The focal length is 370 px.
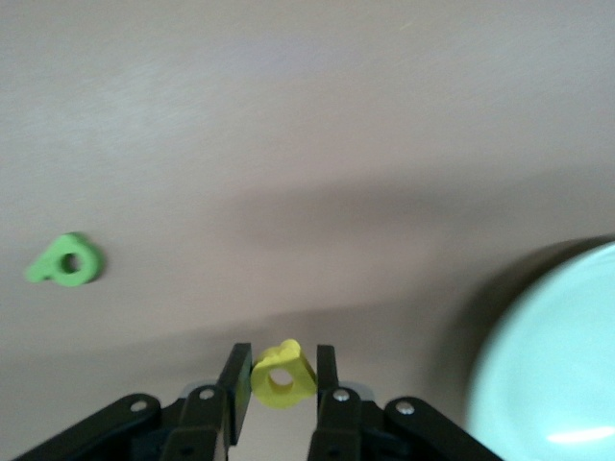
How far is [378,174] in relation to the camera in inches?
7.58

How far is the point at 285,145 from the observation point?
0.615 feet

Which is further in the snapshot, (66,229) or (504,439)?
(504,439)

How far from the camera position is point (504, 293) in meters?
0.208

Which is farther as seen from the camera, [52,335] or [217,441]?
[52,335]

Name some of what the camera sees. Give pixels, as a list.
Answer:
- small yellow round-bowled toy letter (282, 375)

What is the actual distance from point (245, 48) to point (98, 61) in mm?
70

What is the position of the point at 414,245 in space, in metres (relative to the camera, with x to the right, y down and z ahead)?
(0.056, 0.007, 0.201)

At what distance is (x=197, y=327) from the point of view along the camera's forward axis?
20.4cm

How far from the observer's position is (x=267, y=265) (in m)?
0.199

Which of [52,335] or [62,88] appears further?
[52,335]

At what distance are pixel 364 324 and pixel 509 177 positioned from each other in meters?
0.111

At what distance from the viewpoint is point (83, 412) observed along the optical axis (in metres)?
0.210

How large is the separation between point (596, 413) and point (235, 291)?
0.744ft

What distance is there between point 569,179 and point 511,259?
5.2 centimetres

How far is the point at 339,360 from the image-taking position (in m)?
0.212

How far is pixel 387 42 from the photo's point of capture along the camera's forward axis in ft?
0.592

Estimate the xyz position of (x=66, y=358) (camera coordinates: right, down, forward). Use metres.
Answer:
(-0.134, 0.070, 0.203)
